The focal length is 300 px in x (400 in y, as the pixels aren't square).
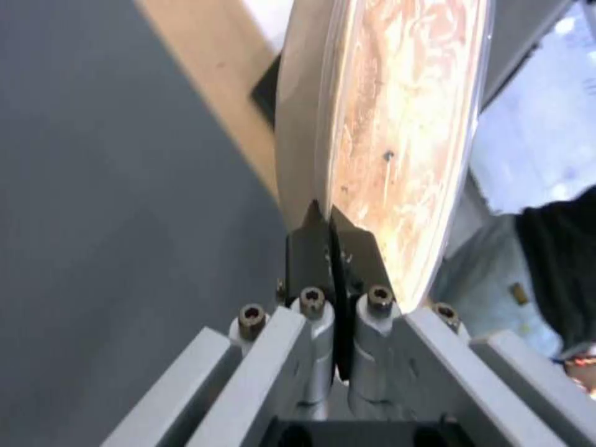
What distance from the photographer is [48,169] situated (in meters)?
0.179

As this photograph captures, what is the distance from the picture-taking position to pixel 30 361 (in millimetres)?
147

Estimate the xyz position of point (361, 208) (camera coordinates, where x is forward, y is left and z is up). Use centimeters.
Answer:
(19.7, -4.1, 0.9)

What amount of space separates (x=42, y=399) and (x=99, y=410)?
1.00 inches

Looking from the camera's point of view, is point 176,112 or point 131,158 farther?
point 176,112

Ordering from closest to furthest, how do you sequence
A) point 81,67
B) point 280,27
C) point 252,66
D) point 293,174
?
point 293,174 → point 81,67 → point 252,66 → point 280,27

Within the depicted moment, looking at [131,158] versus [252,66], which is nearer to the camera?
[131,158]

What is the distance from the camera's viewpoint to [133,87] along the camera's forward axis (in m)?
0.242

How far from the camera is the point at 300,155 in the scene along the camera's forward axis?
148 mm

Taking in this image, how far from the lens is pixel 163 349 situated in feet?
0.636

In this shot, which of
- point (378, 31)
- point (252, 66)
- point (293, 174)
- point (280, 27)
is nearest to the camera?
point (293, 174)

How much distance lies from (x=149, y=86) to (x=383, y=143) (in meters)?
0.196

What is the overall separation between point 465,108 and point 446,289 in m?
0.464

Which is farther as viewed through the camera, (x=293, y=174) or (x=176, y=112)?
(x=176, y=112)

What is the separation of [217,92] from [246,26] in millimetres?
132

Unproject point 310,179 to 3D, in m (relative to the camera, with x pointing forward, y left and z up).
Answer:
(0.145, -0.006, 0.017)

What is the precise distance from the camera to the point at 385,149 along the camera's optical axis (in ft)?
0.653

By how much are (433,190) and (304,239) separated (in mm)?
123

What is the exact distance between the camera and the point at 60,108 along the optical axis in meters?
0.195

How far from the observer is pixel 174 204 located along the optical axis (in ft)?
0.769

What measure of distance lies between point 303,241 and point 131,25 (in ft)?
0.795

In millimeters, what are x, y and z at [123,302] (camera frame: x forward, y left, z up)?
(186, 108, -35)

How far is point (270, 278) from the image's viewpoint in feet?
0.930
